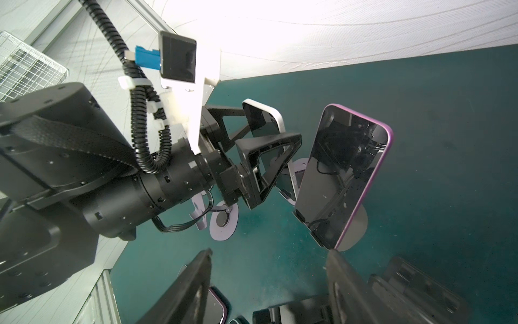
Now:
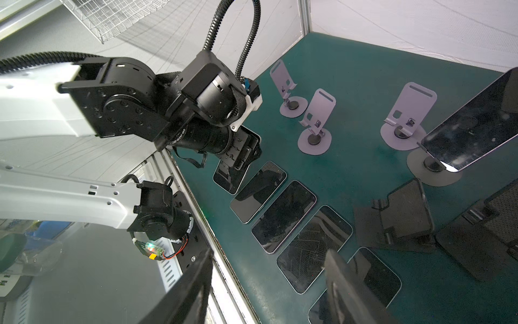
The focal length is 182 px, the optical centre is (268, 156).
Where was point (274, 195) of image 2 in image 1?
hidden
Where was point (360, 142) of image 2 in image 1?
[263, 207]
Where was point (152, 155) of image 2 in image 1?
[95, 286]
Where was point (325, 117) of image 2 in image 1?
[203, 207]
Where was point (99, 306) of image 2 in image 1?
out of view
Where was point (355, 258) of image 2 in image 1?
out of view
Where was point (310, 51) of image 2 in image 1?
[219, 105]
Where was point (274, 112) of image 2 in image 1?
hidden
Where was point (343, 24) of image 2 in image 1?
[237, 67]
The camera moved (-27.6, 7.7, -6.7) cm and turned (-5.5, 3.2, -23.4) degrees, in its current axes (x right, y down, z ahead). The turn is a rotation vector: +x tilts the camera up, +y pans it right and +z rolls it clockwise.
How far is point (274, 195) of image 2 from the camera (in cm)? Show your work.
In image 1: hidden, so can't triangulate
Estimated depth ≈ 42.5 cm
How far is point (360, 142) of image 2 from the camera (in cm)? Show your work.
In image 1: (263, 207)
Lens distortion: small
Corrected for the turn = (263, 207) rotated by (5.5, -3.2, 23.4) degrees = (237, 181)
Shift in x = 237 - 360 = -123 px
Pixels from centre = 237 - 268 = -31 px
Depth = (focal length * move right - pixels from centre * move ahead) / shift = (182 * (-27.6) - (-31) * (-6.7)) / (-123) = (-5023.2 - 207.7) / (-123) = -5230.9 / (-123) = 42.5 cm
